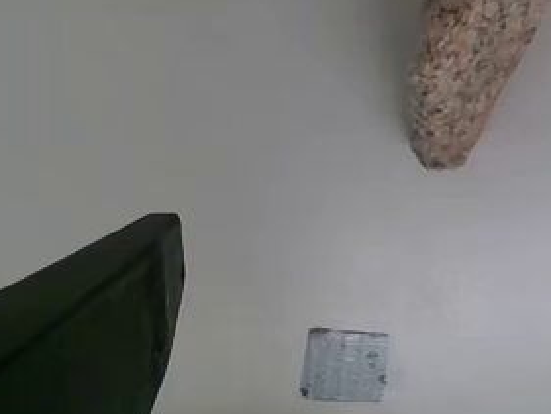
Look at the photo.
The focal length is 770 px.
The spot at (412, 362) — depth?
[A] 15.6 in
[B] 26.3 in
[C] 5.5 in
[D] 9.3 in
D

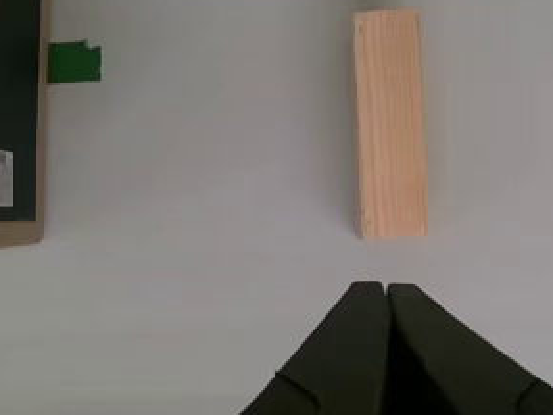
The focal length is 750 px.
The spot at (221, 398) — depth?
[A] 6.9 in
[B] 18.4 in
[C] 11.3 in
B

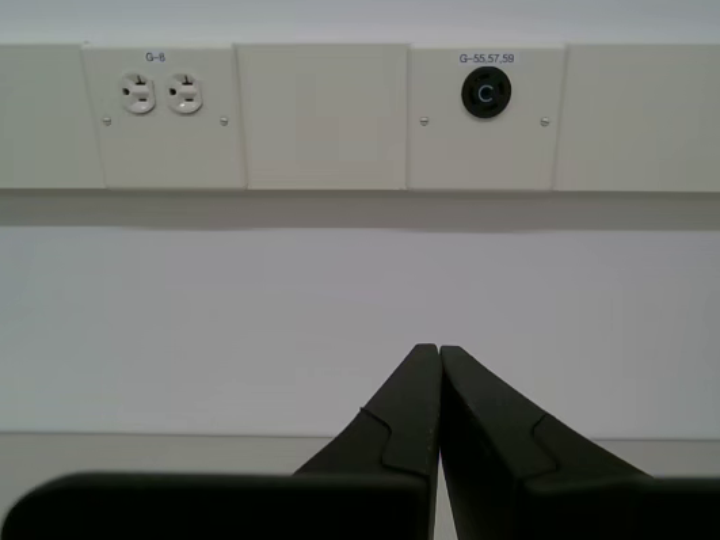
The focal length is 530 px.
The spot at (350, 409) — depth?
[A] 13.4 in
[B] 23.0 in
B

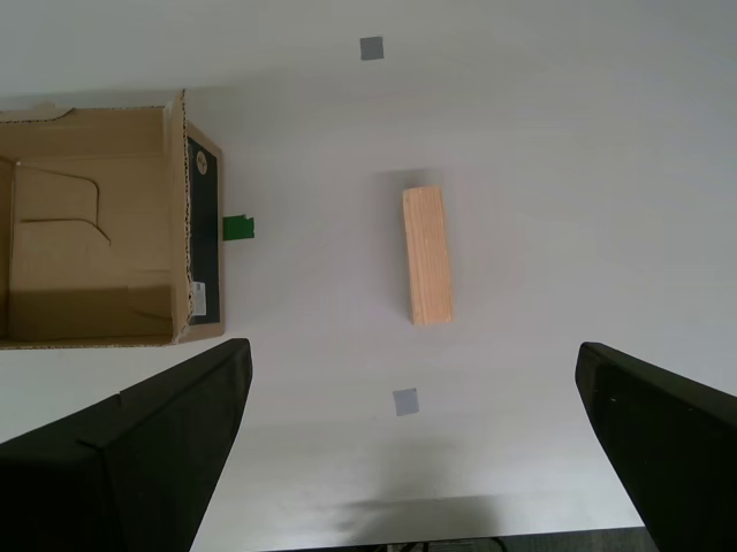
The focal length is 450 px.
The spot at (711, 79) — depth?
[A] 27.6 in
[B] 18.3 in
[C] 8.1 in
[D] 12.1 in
B

